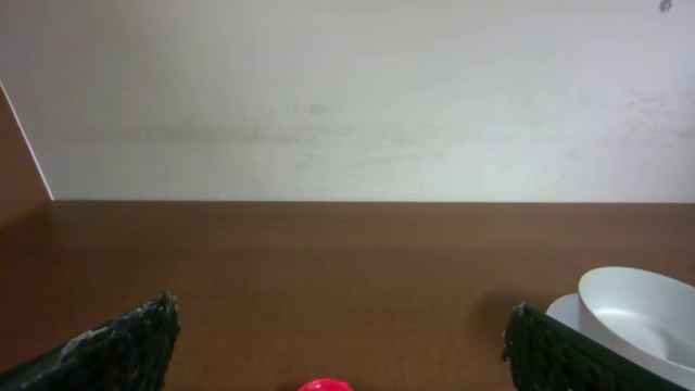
pixel <47, 60> depth value	22.3 inches.
d_depth(pixel <339, 136>, pixel <379, 323>)	8.9 inches.
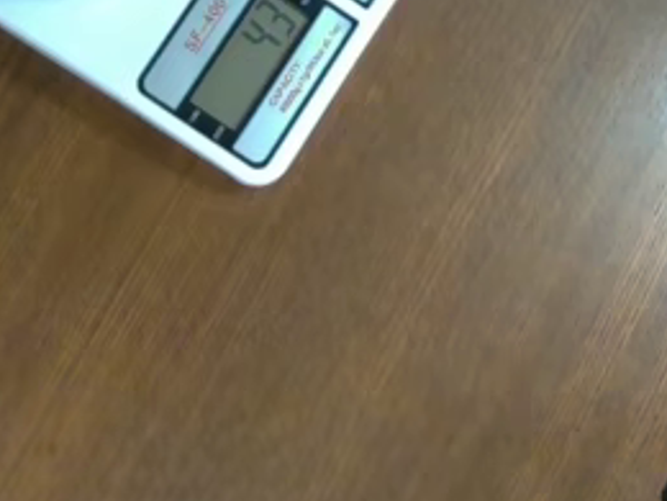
pixel <237, 363> depth value	12.4 inches.
